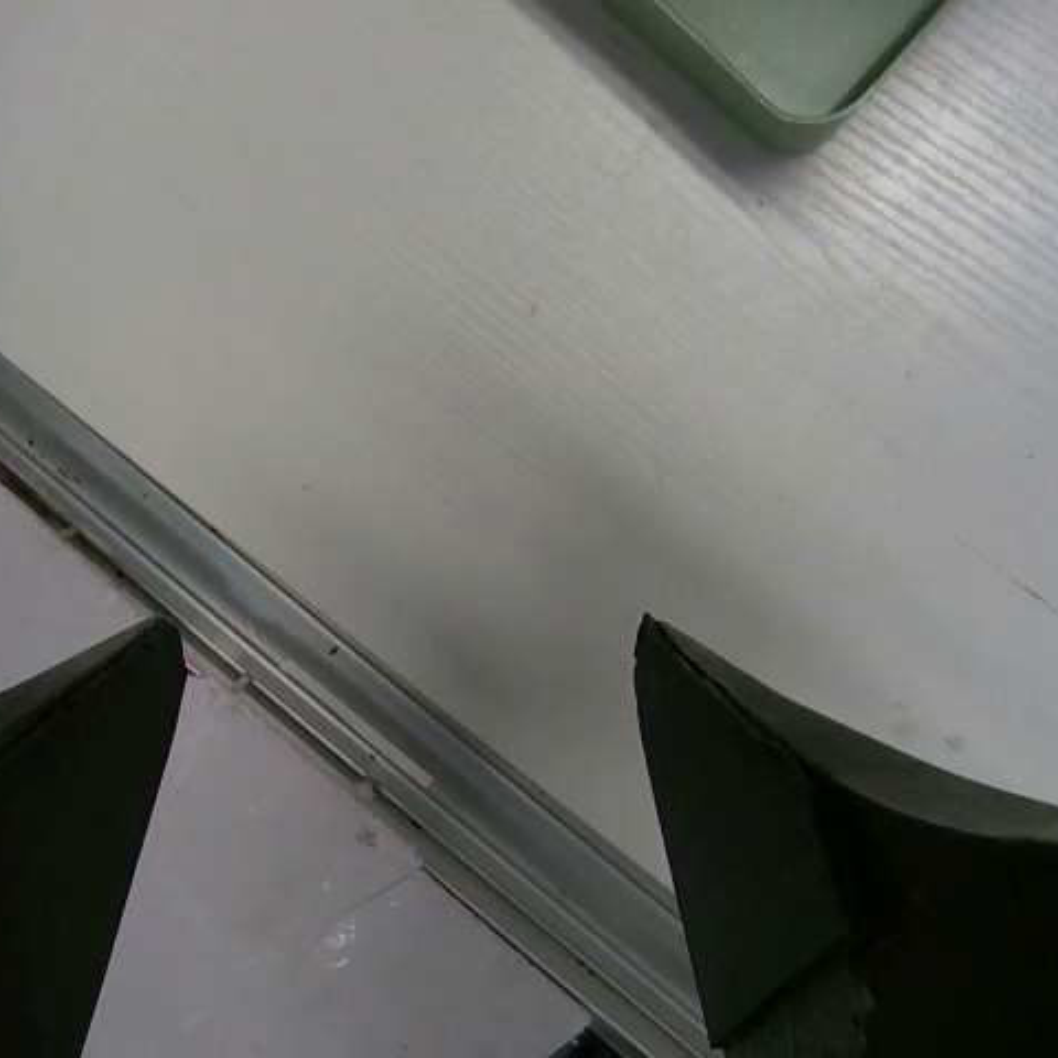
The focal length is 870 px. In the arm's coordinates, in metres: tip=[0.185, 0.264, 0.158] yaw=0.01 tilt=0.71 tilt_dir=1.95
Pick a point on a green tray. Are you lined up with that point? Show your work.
Green tray: pixel (787, 67)
Going straight down, the gripper lands at: (556, 494)
Offset right in the picture ≈ 0.060 m
Offset up in the picture ≈ 0.124 m
Picture right, in the arm's axes = (cos(yaw), sin(yaw)) = (cos(0.01), sin(0.01)) = (1.000, 0.010)
Picture up, in the arm's axes = (-sin(yaw), cos(yaw)) = (-0.010, 1.000)
Move = offset right × picture right + offset up × picture up = 0.060 × (1.000, 0.010) + 0.124 × (-0.010, 1.000) = (0.059, 0.125) m
Target = tip + move = (0.185, 0.264) + (0.059, 0.125) = (0.244, 0.389) m
Length of the move = √(0.059² + 0.125²) = 0.138 m
Lined up (within 0.02 m)? 0.138 ≥ 0.02, so no
